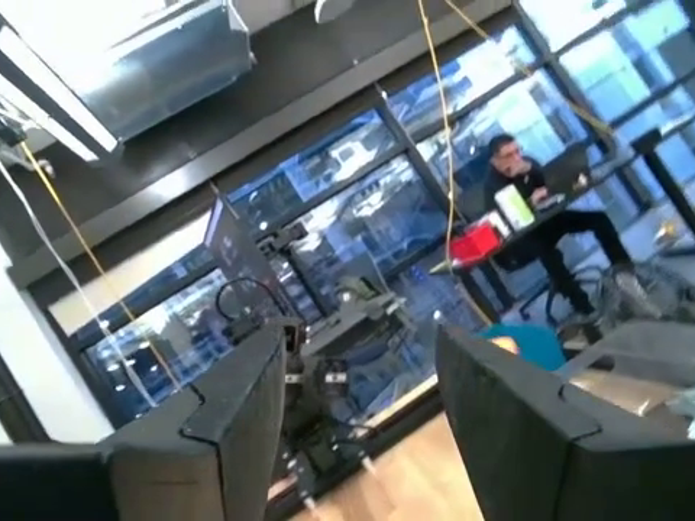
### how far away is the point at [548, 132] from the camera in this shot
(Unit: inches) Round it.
The camera is 168 inches from the point at [548, 132].

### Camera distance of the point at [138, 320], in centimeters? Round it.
360 centimeters or so.

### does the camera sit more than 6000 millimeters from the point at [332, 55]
No

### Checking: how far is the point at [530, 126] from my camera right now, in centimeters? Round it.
The point at [530, 126] sits about 425 centimeters away.

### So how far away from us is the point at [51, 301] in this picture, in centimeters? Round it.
Approximately 346 centimeters.

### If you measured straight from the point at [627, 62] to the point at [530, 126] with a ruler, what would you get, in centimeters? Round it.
Just about 116 centimeters.

